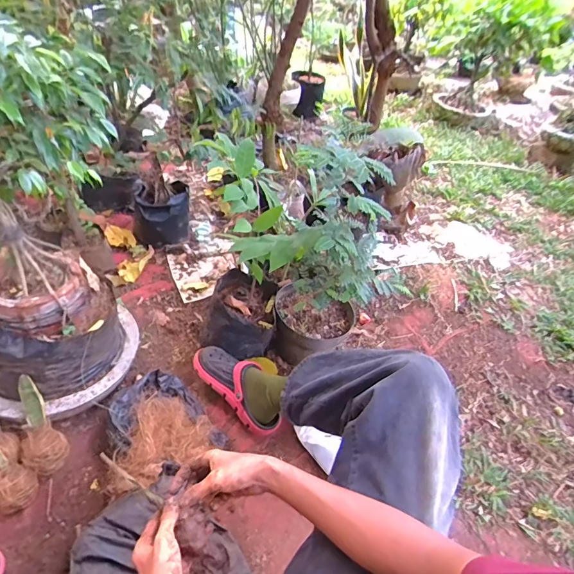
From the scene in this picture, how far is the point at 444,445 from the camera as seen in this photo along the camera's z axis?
22.11 inches

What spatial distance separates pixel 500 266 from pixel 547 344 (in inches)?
15.44

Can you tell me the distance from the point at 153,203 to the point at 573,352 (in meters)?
1.329

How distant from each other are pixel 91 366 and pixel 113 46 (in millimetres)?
877

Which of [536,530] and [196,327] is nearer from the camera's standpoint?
[536,530]

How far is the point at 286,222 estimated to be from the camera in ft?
4.162

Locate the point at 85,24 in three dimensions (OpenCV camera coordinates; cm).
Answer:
(-60.9, -79.3, 122.5)

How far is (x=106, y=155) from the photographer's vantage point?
1.386 meters

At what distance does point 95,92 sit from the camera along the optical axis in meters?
0.719

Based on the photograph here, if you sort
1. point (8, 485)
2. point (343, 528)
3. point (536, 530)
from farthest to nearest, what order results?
point (536, 530), point (8, 485), point (343, 528)

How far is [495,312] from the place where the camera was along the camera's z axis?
129.6cm

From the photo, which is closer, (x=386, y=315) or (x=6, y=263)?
(x=6, y=263)

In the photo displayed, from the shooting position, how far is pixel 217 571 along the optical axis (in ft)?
2.401

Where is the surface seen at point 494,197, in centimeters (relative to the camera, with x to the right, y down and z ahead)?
(94.3, -40.7, 184.4)

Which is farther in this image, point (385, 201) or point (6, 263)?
point (385, 201)

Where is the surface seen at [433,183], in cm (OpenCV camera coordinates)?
(67.7, -48.1, 188.3)

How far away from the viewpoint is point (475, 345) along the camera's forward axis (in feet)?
3.969

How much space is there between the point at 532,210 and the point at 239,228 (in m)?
1.427

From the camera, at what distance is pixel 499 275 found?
1.462 metres

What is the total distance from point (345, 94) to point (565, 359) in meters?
1.946

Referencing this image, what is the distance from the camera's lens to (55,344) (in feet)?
2.590

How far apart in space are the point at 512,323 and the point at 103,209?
4.685 feet

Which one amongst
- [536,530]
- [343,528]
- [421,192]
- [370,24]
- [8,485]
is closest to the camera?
[343,528]
